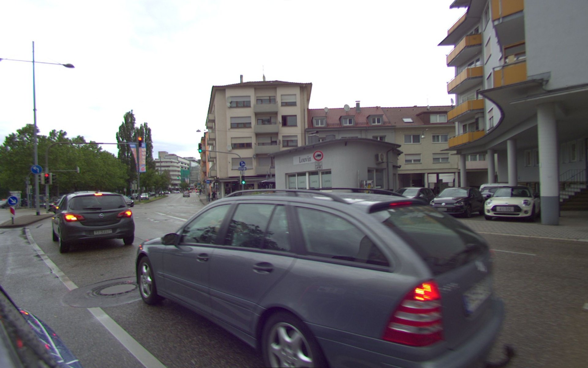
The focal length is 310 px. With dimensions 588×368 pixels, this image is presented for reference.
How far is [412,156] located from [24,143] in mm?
60231

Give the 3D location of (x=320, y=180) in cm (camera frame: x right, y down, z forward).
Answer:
(203, -16, 2010)

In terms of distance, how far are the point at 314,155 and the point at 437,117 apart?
34.9m

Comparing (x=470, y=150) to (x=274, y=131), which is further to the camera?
(x=274, y=131)

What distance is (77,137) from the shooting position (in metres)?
66.3

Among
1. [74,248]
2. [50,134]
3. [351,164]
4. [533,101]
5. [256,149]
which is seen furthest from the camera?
[50,134]

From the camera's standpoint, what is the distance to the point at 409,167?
43699 mm

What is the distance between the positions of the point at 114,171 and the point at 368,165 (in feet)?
252

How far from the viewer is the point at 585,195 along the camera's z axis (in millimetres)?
17079

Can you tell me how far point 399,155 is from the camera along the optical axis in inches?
1055

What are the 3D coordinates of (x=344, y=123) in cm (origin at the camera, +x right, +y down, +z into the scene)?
(816, -859, 4517)

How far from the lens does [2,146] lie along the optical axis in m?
50.5

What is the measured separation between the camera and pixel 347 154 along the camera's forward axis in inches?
714

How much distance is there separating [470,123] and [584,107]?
18.1 m

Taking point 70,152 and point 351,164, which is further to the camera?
point 70,152

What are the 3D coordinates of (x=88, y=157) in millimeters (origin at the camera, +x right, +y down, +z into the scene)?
(-43342, -5274, 66037)

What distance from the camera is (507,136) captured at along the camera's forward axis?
65.5 feet

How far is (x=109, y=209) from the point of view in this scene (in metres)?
7.94

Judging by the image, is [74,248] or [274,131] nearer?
[74,248]

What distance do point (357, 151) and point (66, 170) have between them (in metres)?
60.1

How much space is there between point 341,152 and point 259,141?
27.2 meters

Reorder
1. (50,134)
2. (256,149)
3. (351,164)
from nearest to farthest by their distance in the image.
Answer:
(351,164), (256,149), (50,134)

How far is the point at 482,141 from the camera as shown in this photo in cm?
2521
